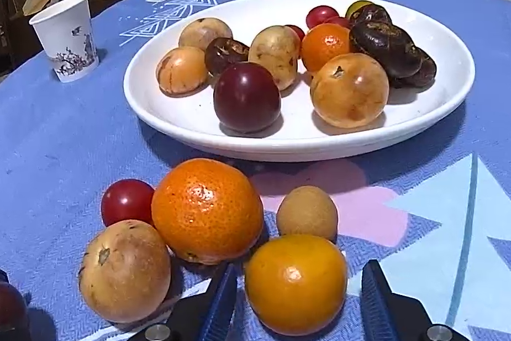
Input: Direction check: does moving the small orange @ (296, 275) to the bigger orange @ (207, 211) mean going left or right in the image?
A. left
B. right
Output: A
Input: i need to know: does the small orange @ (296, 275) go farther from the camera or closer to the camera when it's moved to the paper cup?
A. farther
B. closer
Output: A
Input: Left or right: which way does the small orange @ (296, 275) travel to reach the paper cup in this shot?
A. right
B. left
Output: B
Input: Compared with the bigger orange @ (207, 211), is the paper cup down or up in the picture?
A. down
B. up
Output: B
